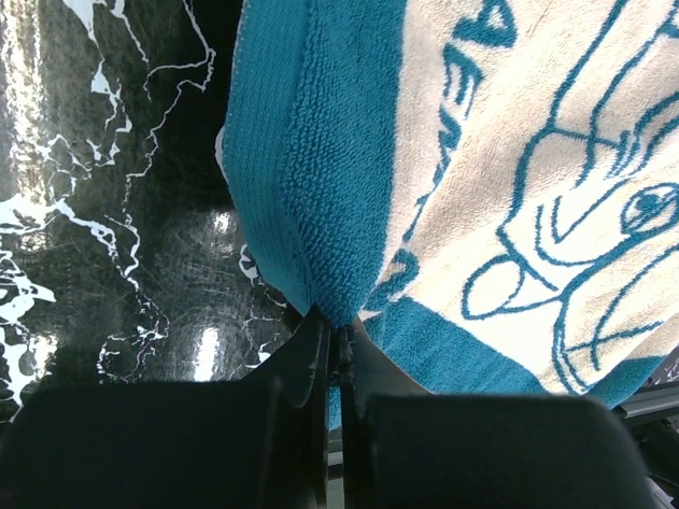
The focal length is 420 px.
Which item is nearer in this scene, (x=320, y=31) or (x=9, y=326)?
(x=320, y=31)

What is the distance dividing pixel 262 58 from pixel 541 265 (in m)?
0.205

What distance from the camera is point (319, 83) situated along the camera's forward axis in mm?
126

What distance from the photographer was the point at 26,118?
0.125 meters

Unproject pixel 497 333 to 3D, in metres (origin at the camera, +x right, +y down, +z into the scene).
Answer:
(0.104, 0.052, 0.273)

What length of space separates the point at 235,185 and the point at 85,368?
0.112 m

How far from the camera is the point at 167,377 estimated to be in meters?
0.197

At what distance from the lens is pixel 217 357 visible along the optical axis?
0.202 m

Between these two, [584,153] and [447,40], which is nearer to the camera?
[447,40]

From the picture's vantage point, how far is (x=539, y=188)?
0.211m

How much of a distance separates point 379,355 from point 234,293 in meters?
0.108

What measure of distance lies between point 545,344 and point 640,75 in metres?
0.182

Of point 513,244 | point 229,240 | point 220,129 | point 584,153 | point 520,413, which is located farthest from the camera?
point 513,244

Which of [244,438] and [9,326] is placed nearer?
[244,438]

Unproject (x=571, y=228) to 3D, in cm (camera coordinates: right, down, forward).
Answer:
(13.7, -1.5, 24.4)

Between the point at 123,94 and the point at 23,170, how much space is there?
0.040 meters

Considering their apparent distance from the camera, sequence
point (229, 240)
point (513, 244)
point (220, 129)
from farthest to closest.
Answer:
point (513, 244)
point (229, 240)
point (220, 129)

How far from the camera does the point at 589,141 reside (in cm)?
20.8

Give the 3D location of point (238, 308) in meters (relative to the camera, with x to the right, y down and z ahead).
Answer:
(-0.046, 0.025, 0.192)

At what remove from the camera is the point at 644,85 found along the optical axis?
0.665 ft

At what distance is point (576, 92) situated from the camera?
0.193m

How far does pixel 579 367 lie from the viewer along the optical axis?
32.8cm

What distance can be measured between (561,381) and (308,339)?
0.978 ft
